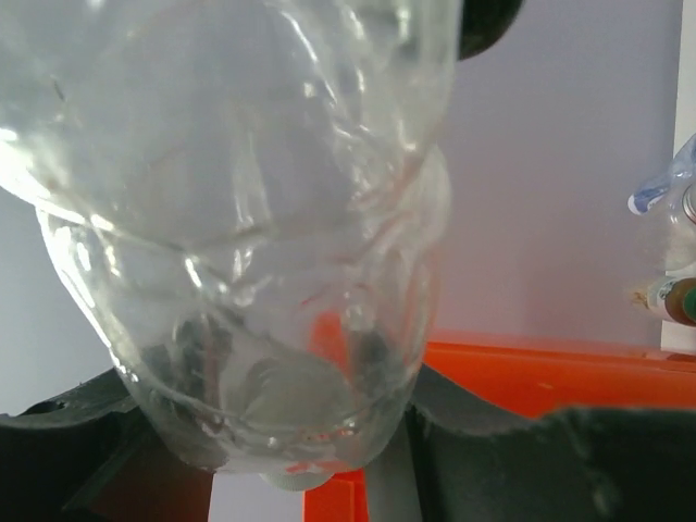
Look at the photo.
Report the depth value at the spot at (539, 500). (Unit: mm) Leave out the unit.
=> 38
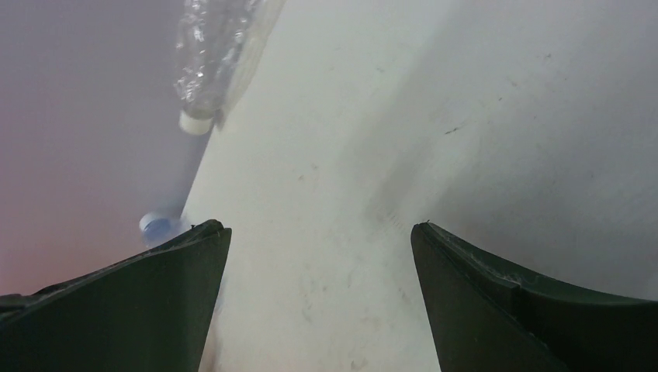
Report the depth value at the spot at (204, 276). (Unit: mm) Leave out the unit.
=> 119
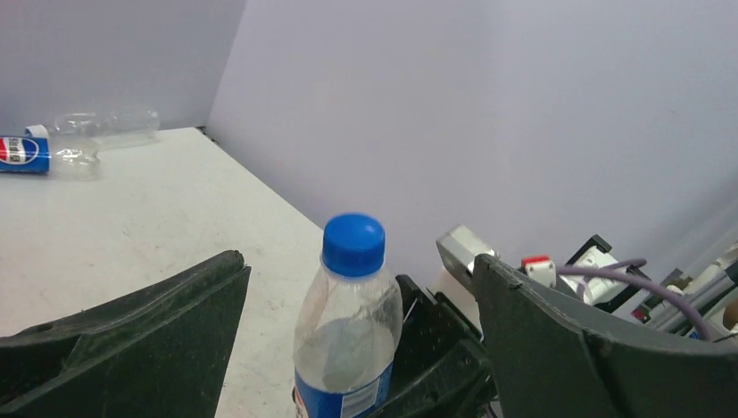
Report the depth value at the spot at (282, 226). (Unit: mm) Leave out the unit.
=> 793
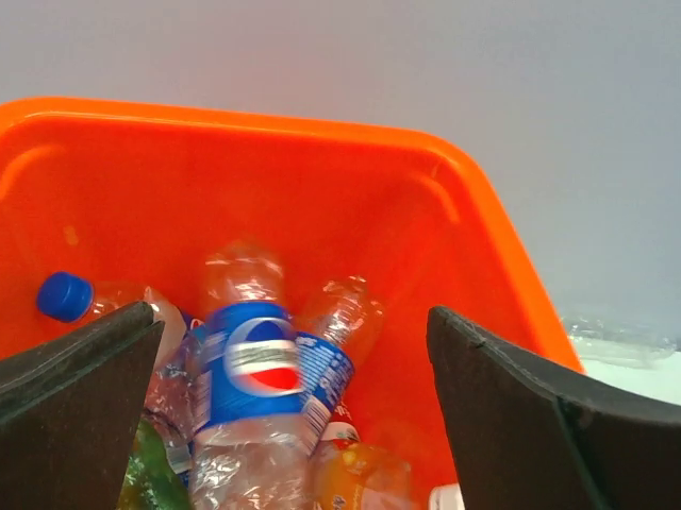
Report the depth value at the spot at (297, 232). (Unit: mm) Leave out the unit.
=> 342
